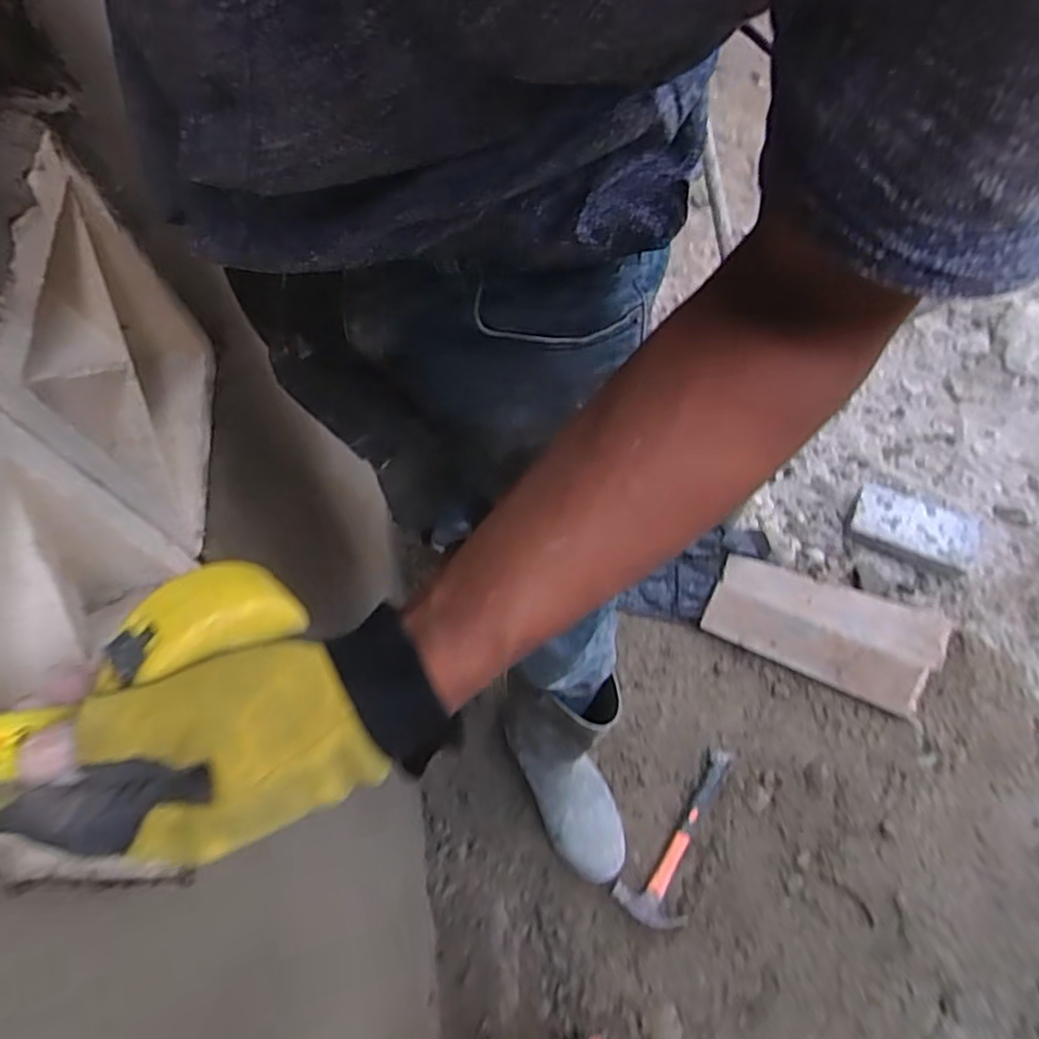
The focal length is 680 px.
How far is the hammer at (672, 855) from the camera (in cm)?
98.5
